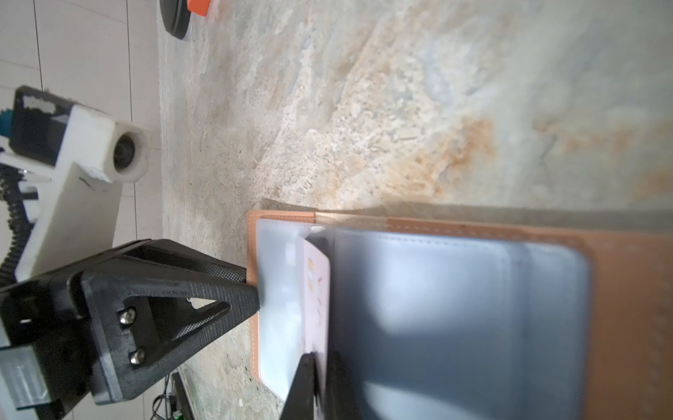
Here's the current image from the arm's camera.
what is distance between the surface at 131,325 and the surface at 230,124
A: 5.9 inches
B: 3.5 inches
A

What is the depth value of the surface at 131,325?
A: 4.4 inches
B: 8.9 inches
A

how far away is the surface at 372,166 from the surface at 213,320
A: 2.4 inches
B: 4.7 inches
B

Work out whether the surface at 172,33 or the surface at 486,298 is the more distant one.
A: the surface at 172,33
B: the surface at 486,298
A

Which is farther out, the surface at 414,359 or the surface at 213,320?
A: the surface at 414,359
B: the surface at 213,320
B

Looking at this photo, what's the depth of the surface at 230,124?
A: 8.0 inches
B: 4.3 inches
A

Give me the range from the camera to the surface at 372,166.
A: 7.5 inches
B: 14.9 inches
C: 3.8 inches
C

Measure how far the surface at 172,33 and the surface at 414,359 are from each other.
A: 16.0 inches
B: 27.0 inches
A

